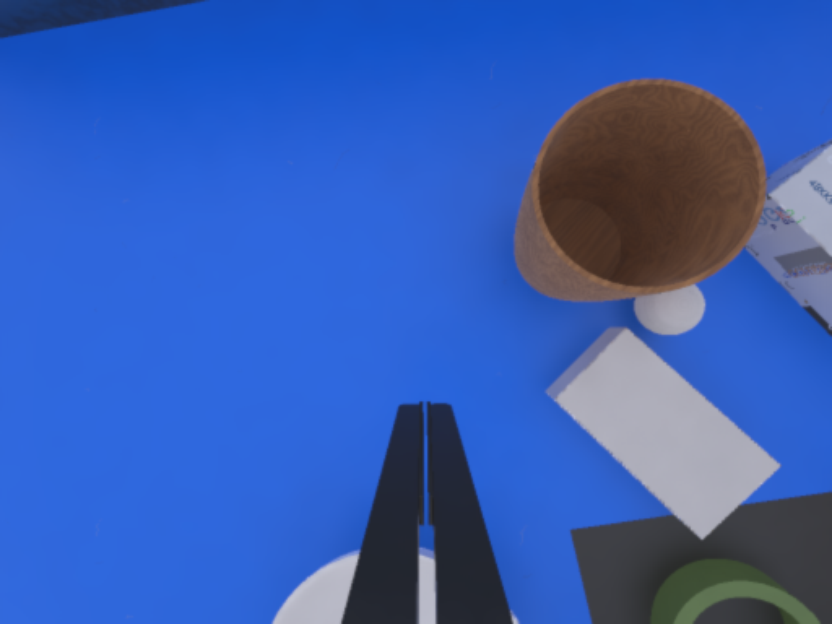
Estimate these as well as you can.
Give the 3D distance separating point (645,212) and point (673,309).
6.5 cm
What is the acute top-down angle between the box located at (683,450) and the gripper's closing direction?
45°
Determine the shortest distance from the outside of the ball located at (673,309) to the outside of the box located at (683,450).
1.3 cm
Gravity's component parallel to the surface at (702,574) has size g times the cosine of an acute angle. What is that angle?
0°
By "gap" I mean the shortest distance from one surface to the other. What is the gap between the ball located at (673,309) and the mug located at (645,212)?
1.3 cm
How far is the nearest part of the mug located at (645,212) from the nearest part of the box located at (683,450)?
2.3 cm
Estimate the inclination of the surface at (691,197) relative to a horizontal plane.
88°
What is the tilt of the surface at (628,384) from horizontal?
0°
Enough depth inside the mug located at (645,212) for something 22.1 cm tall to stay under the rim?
no
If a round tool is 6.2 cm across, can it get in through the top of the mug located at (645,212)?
yes
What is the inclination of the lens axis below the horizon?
82°
